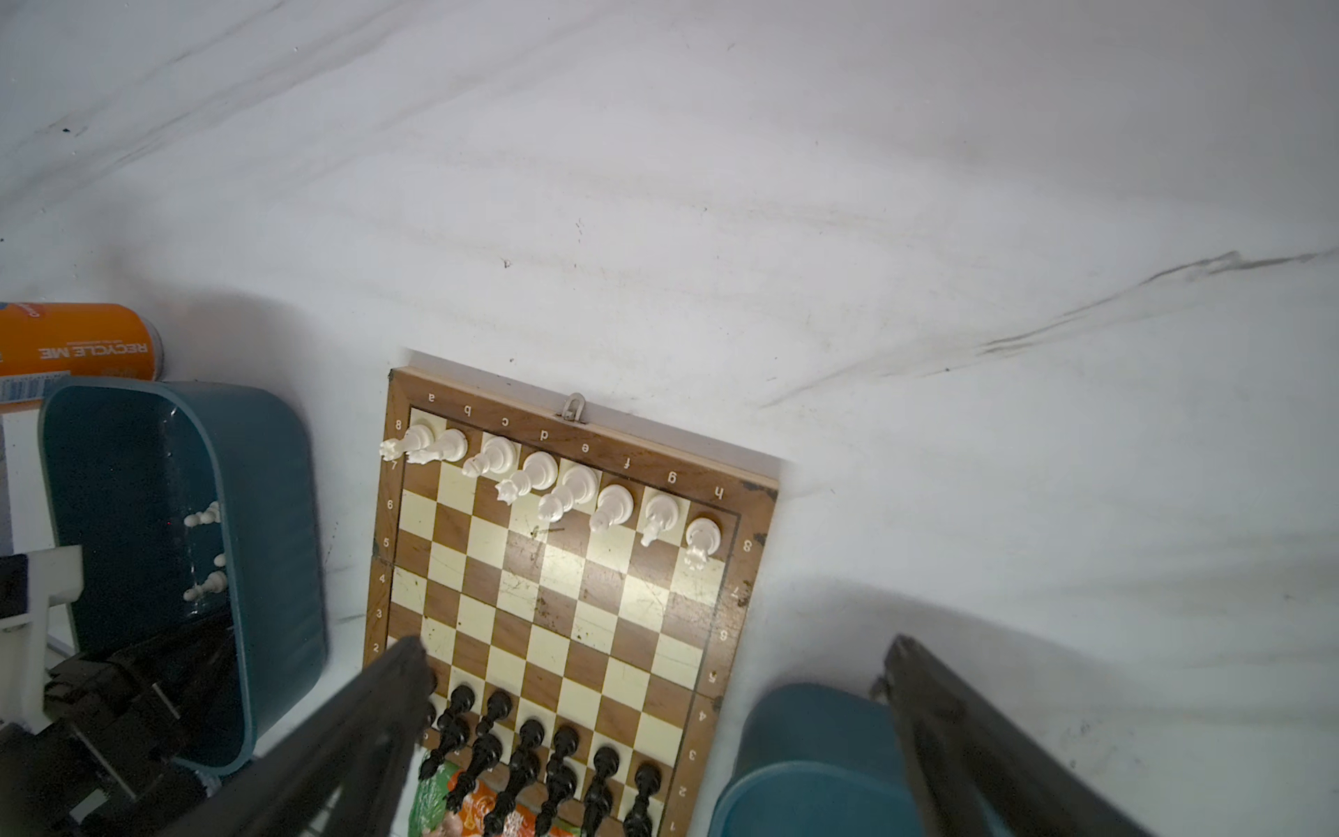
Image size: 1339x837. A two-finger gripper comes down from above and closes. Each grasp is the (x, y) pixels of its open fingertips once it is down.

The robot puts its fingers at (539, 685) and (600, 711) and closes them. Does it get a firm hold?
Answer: No

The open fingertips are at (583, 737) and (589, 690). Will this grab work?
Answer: No

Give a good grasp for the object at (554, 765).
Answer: [[563, 767], [568, 721]]

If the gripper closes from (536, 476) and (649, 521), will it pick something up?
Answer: No

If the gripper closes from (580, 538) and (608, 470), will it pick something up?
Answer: Yes

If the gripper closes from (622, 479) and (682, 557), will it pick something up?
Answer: Yes

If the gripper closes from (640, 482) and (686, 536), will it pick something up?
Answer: Yes

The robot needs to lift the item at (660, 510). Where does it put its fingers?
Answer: [[638, 538], [685, 490]]

